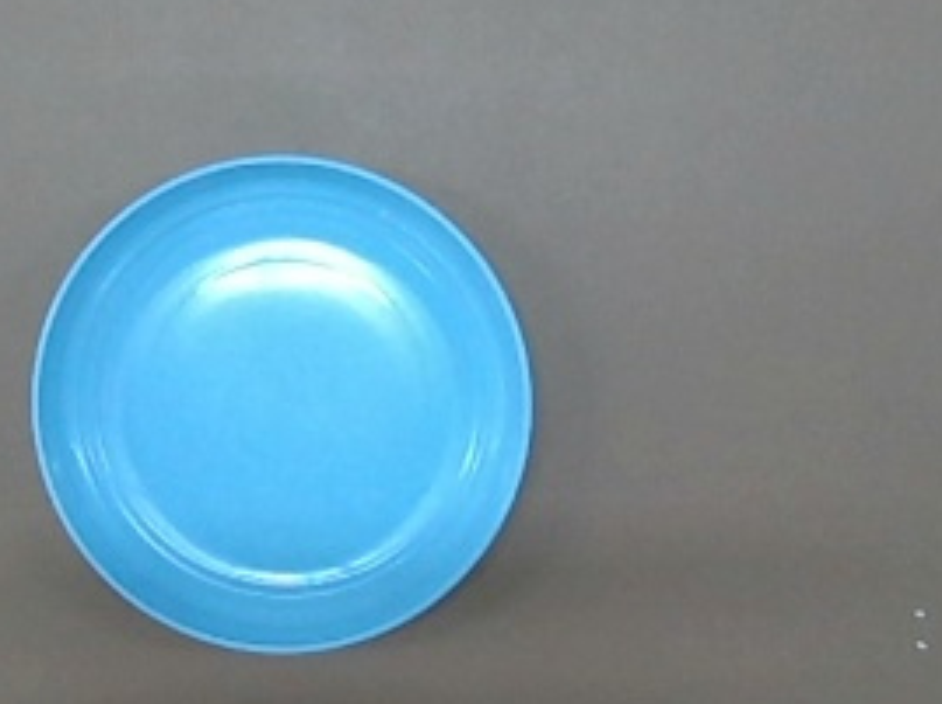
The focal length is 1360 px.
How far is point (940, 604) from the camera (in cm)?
56.2
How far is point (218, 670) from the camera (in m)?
0.571
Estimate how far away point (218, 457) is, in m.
0.555
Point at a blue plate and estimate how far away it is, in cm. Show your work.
Pixel: (281, 408)
Edge pixels: (33, 404), (534, 404)
Apparent size = 534 - 33 = 501 px
True size ≈ 19.7 cm
Distance from the camera = focal length × true size / apparent size = 1360 × 19.7 / 501 = 53.5 cm
